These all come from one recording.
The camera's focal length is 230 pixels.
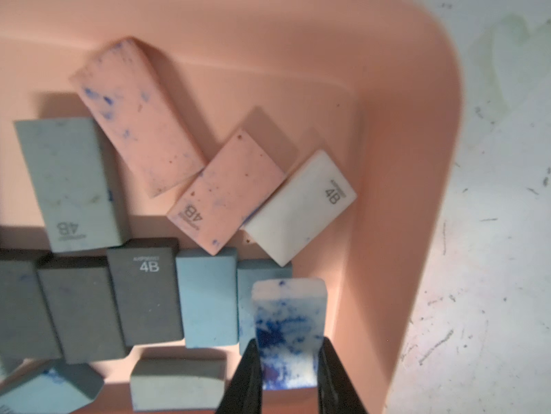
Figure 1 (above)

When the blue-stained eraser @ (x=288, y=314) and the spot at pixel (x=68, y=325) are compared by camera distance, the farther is the spot at pixel (x=68, y=325).
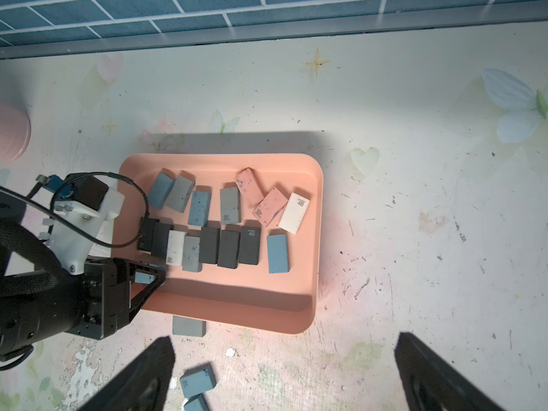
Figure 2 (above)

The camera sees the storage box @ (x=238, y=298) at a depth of 306 millimeters.
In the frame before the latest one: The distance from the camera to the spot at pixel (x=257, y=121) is 94 millimeters.
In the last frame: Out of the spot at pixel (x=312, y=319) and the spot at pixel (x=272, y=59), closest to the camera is the spot at pixel (x=312, y=319).
